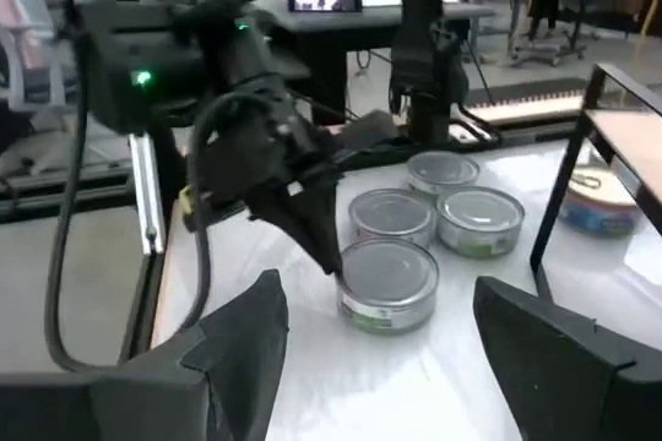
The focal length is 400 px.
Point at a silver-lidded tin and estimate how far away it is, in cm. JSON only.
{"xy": [389, 277], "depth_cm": 33.2}
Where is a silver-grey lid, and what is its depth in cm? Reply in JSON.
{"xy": [438, 167], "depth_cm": 48.8}
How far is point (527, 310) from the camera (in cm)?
8.1
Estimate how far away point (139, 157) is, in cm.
41.5
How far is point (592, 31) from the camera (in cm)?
470.4
